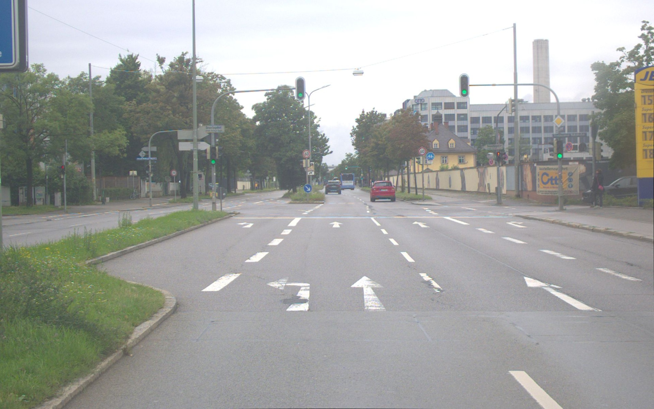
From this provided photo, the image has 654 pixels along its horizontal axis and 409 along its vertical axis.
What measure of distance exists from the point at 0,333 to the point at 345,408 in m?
2.95

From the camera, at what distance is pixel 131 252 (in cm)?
2395

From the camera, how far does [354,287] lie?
1693 centimetres

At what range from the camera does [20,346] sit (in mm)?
8935

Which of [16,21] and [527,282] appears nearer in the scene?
[16,21]

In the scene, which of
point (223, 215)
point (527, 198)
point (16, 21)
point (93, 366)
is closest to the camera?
point (93, 366)

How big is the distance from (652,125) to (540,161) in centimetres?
2158

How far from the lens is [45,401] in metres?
7.61

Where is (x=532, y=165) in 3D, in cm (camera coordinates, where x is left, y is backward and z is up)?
(-1354, -7623, 227)

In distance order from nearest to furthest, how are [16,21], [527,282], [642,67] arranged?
[16,21]
[527,282]
[642,67]

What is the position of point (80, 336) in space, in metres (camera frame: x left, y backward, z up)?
(1.94, -9.29, -1.08)

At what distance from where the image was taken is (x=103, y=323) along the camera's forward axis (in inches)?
394

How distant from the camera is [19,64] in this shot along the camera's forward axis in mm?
11989

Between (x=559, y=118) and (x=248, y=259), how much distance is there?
104 ft

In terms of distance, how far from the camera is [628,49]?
5480 cm

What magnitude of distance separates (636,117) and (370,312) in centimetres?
4076

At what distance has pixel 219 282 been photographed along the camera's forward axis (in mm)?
17781

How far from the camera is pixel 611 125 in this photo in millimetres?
54159

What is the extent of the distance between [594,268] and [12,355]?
13.8 meters

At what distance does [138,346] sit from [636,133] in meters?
44.3

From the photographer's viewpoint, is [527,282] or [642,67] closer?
[527,282]

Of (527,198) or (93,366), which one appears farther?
(527,198)

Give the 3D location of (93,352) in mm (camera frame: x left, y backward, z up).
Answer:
(1807, -9131, -1185)
